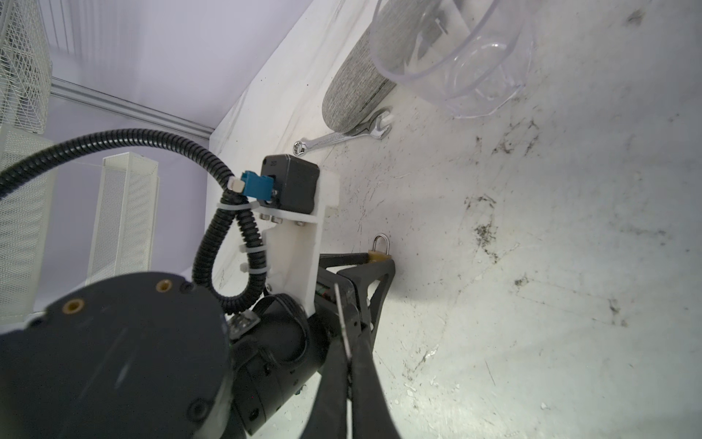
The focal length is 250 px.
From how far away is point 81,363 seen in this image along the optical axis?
0.066m

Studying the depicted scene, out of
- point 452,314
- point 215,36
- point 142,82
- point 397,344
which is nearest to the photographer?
point 452,314

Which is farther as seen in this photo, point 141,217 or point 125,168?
point 125,168

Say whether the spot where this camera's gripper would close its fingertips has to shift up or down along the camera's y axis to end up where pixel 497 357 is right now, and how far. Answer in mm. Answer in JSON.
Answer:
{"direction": "down", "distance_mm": 44}

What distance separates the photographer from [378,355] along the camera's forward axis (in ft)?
0.790

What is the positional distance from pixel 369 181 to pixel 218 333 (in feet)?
0.702

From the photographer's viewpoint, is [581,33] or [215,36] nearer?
[581,33]

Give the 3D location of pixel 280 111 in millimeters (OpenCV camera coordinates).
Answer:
(-118, -169, 441)

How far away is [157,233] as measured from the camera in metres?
0.684

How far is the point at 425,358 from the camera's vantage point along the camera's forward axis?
20.7 cm

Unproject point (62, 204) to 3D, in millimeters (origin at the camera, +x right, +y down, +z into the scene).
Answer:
(-651, -16, 562)

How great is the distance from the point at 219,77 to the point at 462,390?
0.715 m

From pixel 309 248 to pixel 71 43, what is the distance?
28.24 inches

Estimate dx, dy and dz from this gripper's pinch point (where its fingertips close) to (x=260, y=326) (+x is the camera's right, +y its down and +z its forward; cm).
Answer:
(-5.1, 1.4, 5.4)

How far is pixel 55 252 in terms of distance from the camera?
1.785 feet

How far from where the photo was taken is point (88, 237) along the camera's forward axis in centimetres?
58.4

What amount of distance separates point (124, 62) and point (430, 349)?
0.782 m

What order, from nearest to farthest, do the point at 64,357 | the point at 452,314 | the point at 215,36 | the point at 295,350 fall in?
the point at 64,357 < the point at 295,350 < the point at 452,314 < the point at 215,36

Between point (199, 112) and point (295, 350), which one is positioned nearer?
point (295, 350)

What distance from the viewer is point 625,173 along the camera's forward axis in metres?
0.136

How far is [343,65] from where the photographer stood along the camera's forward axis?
0.269 metres

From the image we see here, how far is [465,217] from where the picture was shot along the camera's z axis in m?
0.195

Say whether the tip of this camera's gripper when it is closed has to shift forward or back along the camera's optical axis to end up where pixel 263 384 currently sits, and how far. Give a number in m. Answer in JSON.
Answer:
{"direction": "forward", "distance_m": 0.038}

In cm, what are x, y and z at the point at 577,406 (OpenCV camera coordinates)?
(13.2, 10.4, 14.0)

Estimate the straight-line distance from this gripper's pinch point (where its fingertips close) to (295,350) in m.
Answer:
0.067

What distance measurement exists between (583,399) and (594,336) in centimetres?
3.4

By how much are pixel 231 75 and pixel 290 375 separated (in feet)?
2.128
